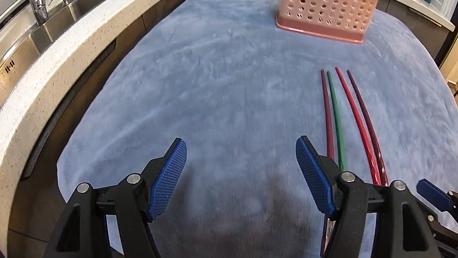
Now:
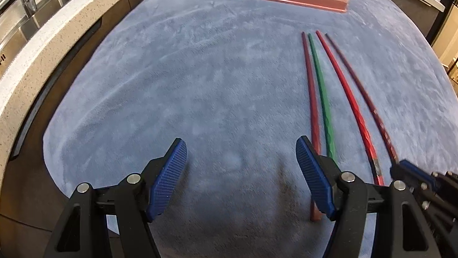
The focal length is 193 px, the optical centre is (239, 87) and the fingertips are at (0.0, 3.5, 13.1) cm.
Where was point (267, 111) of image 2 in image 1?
[286, 157]
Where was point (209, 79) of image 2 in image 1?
[231, 122]
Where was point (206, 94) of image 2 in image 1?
[228, 139]
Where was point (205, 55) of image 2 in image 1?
[226, 95]
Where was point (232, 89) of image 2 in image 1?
[254, 134]
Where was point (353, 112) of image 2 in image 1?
[366, 155]
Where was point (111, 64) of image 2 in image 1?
[127, 95]
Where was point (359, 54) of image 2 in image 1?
[374, 92]
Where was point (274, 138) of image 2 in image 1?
[292, 184]
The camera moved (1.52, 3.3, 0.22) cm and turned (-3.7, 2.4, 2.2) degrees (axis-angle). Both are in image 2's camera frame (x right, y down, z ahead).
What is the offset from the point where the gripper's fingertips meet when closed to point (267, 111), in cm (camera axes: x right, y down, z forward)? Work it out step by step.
In image 1: (286, 157)
Lens distortion: too large to triangulate
Estimated depth: about 18.1 cm
Right of the camera = (x - centre x) * depth / focal length = (267 - 239) * 18.1 / 193 = 2.6 cm
Down from the camera = (y - centre y) * depth / focal length = (111 - 87) * 18.1 / 193 = 2.3 cm
Offset = (right, down, depth) - fingertips = (2.6, 2.3, 18.1) - (0.0, 3.5, 13.1) = (2.6, -1.2, 5.0) cm
If I closed now, would that point be between the fingertips? no
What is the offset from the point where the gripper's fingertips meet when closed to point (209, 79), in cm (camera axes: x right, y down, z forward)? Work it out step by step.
In image 1: (231, 122)
Lens distortion: small
Without the rotation = (231, 122) rotated by (3.7, -2.4, -2.2) degrees = (224, 110)
Parallax in y = 110 - 79 = 31 px
Pixels from centre = 110 - 87 = 23 px
Depth = (focal length * move down - pixels from centre * move ahead) / parallax = (193 * 3.3 - 23 * 0.22) / 31 = (636.9 - 5.06) / 31 = 631.84 / 31 = 20.4 cm
Right of the camera = (x - centre x) * depth / focal length = (209 - 239) * 20.4 / 193 = -3.2 cm
Down from the camera = (y - centre y) * depth / focal length = (79 - 87) * 20.4 / 193 = -0.8 cm
Offset = (right, down, depth) - fingertips = (-3.2, -0.8, 20.4) - (0.0, 3.5, 13.1) = (-3.2, -4.3, 7.3) cm
If I closed now, would that point be between the fingertips? no
